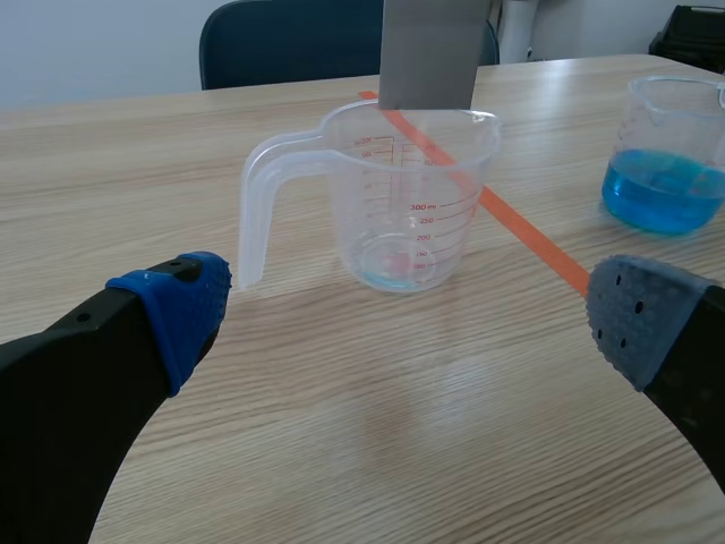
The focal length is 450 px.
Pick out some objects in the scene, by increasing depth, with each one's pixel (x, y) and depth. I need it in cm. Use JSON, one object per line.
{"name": "black plastic object", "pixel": [76, 394], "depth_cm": 6.6}
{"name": "gray metal plate", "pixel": [432, 49], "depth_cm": 18.9}
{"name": "clear plastic measuring cup", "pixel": [404, 188], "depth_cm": 20.4}
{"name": "blue liquid cup", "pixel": [665, 173], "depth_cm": 29.3}
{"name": "orange tape strip", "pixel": [542, 246], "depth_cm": 30.7}
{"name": "dark blue chair", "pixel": [244, 42], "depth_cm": 63.1}
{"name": "black plastic object", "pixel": [693, 35], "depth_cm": 176.3}

